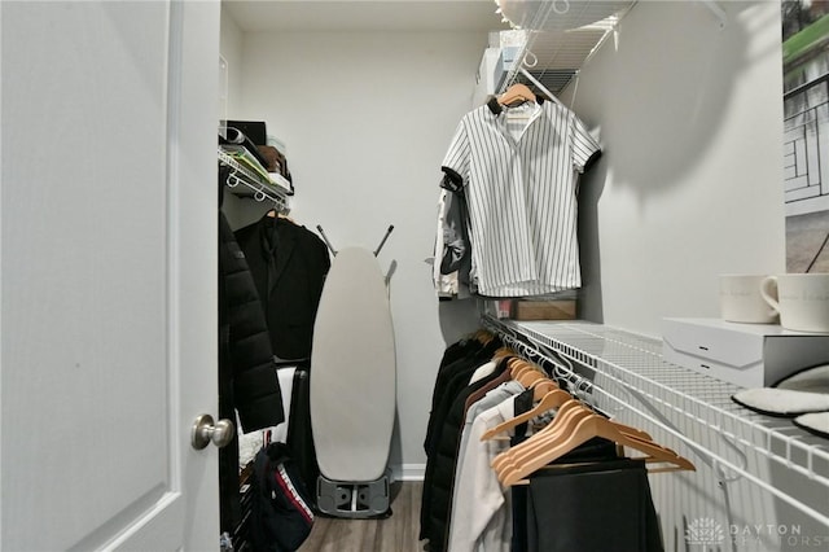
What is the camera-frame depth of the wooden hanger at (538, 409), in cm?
85.8
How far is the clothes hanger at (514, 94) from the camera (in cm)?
150.7
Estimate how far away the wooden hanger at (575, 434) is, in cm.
77.1
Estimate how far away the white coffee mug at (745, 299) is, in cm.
62.1
